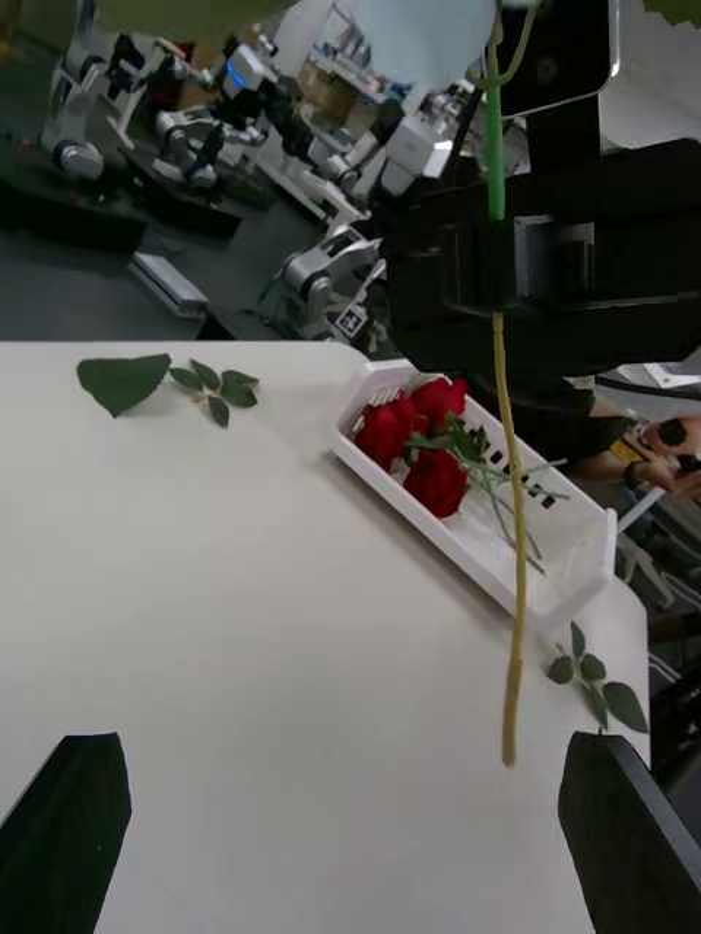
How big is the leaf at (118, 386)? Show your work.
True size: about 7.1 cm
Edge pixels: (83, 389), (160, 384)
Size in the image = sqrt((160 - 83)^2 + (389 - 384)^2) = 77 px
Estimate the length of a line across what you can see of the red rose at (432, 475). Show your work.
True size: about 7.6 cm
Edge pixels: (416, 461), (461, 501)
Size in the image = sqrt((461 - 416)^2 + (501 - 461)^2) = 60 px
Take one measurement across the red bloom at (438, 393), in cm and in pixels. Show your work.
True size: about 5.3 cm
Edge pixels: (431, 382), (452, 412)
Size in the image = sqrt((452 - 431)^2 + (412 - 382)^2) = 37 px
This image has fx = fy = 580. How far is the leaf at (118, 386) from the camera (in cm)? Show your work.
Depth = focal length * true size / size in the image = 580 * 7.1 / 77 = 53.5 cm
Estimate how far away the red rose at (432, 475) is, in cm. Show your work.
Depth = focal length * true size / size in the image = 580 * 7.6 / 60 = 73.5 cm
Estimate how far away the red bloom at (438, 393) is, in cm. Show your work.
Depth = focal length * true size / size in the image = 580 * 5.3 / 37 = 83.1 cm
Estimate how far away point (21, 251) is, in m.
2.313
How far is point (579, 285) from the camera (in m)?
0.181
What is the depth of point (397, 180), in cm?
213.8
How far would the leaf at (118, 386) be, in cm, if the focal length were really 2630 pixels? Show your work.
Depth = focal length * true size / size in the image = 2630 * 7.1 / 77 = 242.5 cm
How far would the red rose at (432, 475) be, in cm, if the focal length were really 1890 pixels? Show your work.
Depth = focal length * true size / size in the image = 1890 * 7.6 / 60 = 239.4 cm
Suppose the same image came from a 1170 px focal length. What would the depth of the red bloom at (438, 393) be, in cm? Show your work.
Depth = focal length * true size / size in the image = 1170 * 5.3 / 37 = 167.6 cm
